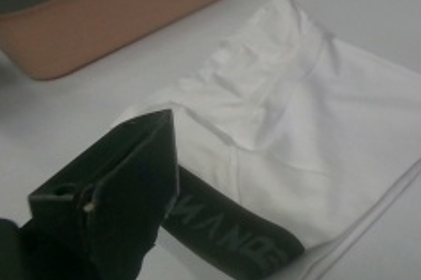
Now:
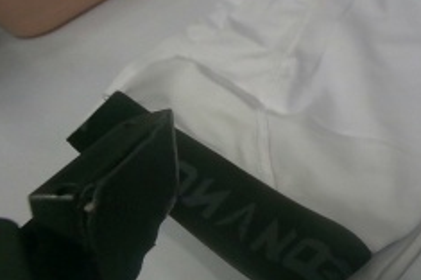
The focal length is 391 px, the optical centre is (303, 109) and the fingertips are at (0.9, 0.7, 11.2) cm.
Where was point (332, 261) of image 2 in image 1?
[275, 250]
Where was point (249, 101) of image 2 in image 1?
[225, 139]
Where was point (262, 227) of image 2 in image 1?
[227, 229]
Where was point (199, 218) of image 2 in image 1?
[180, 223]
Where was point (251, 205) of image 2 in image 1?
[220, 215]
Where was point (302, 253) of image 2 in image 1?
[254, 245]
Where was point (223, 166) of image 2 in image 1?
[200, 185]
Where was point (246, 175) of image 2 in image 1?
[218, 192]
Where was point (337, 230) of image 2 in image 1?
[281, 232]
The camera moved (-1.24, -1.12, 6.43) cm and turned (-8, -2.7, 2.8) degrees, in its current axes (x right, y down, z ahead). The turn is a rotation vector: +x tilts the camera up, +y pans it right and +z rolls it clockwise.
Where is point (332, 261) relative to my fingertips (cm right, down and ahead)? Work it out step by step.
Same point in image 1: (275, 250)
Lens distortion: small
Corrected for the turn = (275, 250) rotated by (8, 2.7, -2.8) degrees = (300, 191)
Disparity in y = 191 − 261 = -70 px
Pixels from centre = 191 − 109 = 82 px
Depth = (focal length × move down − pixels from centre × move ahead) / disparity = (391 × (-1.12) − 82 × 6.43) / (-70) = (-437.92 − 527.26) / (-70) = -965.18 / (-70) = 13.8 cm
Right of the camera = (x − centre x) × depth / focal length = (332 − 303) × 13.8 / 391 = 1.0 cm
Down from the camera = (y − centre y) × depth / focal length = (261 − 109) × 13.8 / 391 = 5.4 cm
From the fingertips = (right, down, depth) − fingertips = (1.0, 5.4, 13.8) − (0.9, 0.7, 11.2) = (0.1, 4.7, 2.6) cm
If I closed now, would that point be between the fingertips? no
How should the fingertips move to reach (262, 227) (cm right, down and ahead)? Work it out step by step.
Same point in image 1: (227, 229)
Lens distortion: small
Corrected for the turn = (227, 229) rotated by (8, 2.7, -2.8) degrees = (253, 174)
Disparity in y = 174 − 227 = -53 px
Pixels from centre = 174 − 109 = 65 px
Depth = (focal length × move down − pixels from centre × move ahead) / disparity = (391 × (-1.12) − 65 × 6.43) / (-53) = (-437.92 − 417.95) / (-53) = -855.87 / (-53) = 16.1 cm
Right of the camera = (x − centre x) × depth / focal length = (262 − 303) × 16.1 / 391 = -1.7 cm
Down from the camera = (y − centre y) × depth / focal length = (227 − 109) × 16.1 / 391 = 4.9 cm
From the fingertips = (right, down, depth) − fingertips = (-1.7, 4.9, 16.1) − (0.9, 0.7, 11.2) = (-2.6, 4.2, 4.9) cm
If I closed now, would that point be between the fingertips? no
